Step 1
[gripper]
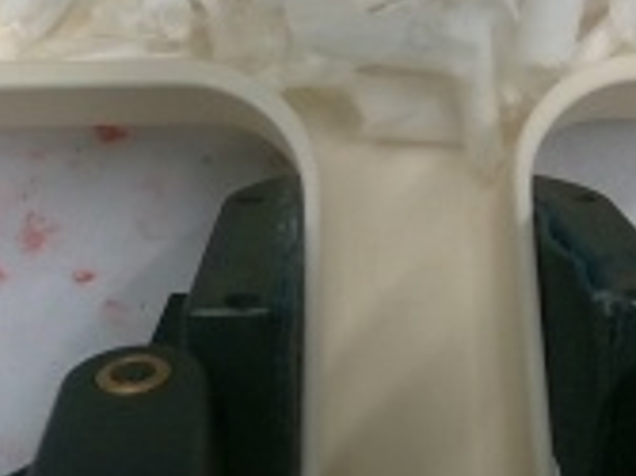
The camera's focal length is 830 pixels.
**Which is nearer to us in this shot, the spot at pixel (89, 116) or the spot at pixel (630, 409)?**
The spot at pixel (630, 409)

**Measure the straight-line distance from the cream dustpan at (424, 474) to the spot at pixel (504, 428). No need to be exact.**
0.01 m

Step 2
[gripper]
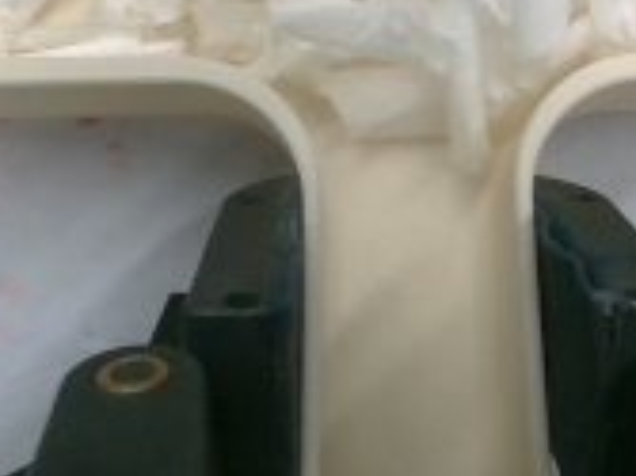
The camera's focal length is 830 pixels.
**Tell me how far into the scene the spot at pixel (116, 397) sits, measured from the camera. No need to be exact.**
0.06 m

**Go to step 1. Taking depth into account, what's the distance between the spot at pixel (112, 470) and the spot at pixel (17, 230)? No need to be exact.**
0.07 m

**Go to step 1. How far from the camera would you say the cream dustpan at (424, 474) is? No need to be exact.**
0.09 m

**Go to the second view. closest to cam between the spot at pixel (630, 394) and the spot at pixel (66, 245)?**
The spot at pixel (630, 394)

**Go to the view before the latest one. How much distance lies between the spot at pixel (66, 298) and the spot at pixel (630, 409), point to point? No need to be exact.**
0.08 m

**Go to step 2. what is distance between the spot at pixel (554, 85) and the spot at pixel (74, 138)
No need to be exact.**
0.06 m

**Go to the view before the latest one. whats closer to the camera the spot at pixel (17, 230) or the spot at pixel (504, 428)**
The spot at pixel (504, 428)

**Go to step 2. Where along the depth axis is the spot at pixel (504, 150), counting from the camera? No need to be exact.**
0.10 m

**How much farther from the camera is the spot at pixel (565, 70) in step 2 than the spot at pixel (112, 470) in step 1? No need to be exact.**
0.04 m

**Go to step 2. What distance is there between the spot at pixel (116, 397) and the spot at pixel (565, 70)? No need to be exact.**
0.07 m

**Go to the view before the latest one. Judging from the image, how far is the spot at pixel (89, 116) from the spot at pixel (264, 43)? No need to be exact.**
0.02 m

